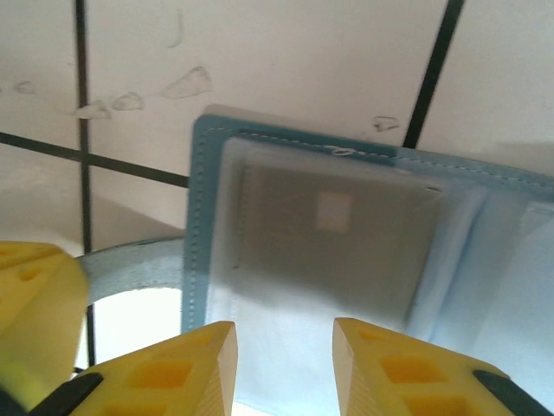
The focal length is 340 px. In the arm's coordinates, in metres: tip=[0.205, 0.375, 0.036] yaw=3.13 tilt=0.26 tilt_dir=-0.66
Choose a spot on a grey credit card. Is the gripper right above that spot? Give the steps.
Grey credit card: pixel (329, 234)
Where the gripper would land: (295, 299)
Error right in the image ≈ 0.011 m
Error up in the image ≈ 0.023 m
Image right, in the arm's axes = (cos(yaw), sin(yaw)) = (cos(3.13), sin(3.13)) = (-1.000, 0.012)
Image up, in the arm's axes = (-sin(yaw), cos(yaw)) = (-0.012, -1.000)
Move = error right · image right + error up · image up = 0.011 · (-1.000, 0.012) + 0.023 · (-0.012, -1.000) = (-0.011, -0.023) m
New position = tip + move = (0.205, 0.375) + (-0.011, -0.023) = (0.194, 0.352) m
Distance to move = √((-0.011)² + (-0.023)²) = 0.025 m
Lined up (within 0.02 m)? 0.025 ≥ 0.02, so no
